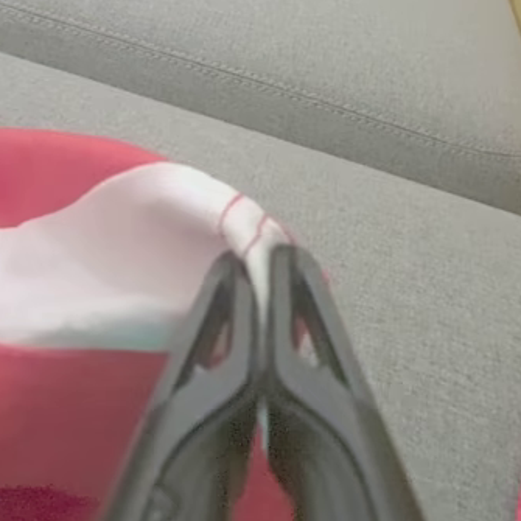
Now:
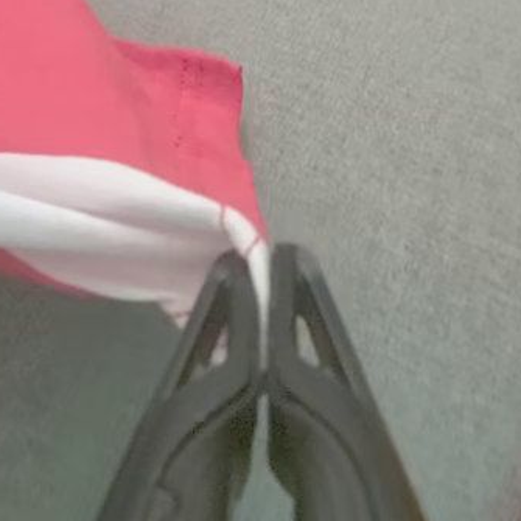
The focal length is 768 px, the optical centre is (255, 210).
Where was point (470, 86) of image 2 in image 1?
[385, 257]
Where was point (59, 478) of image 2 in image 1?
out of view
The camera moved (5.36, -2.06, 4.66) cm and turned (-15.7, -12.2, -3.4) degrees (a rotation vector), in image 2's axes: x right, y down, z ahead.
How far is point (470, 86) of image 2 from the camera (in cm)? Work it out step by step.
Same point in image 1: (385, 257)
Lens distortion: small
Without the rotation = (385, 257) rotated by (15.7, 12.2, 3.4) degrees = (571, 53)
Parallax in x = 571 - 470 = 101 px
Pixels from centre = 571 - 255 = 316 px
Depth = (focal length × move right - pixels from centre × move ahead) / parallax = (768 × 5.36 - 316 × 4.66) / 101 = (4116.48 - 1472.56) / 101 = 2643.92 / 101 = 26.2 cm
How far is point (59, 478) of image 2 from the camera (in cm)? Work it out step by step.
Same point in image 1: out of view, so can't triangulate
Estimated depth ≈ 16.1 cm
